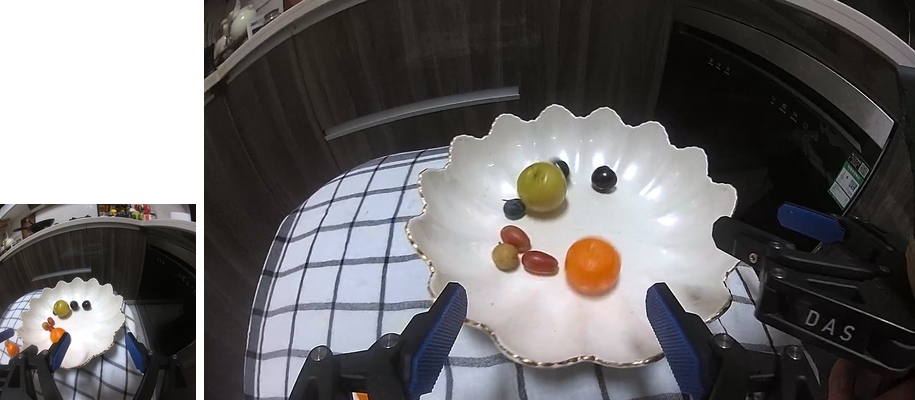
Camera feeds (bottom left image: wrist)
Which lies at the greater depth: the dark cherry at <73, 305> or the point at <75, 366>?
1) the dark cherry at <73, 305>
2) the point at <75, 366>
1) the dark cherry at <73, 305>
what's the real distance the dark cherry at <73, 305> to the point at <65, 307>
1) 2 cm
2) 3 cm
2) 3 cm
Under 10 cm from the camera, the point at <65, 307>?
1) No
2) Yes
1) No
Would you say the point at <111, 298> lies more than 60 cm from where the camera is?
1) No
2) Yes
1) No
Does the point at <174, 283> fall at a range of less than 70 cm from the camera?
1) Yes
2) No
1) Yes
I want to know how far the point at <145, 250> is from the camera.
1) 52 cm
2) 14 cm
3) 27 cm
1) 52 cm
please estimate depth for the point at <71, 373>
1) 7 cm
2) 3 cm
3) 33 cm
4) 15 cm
4) 15 cm
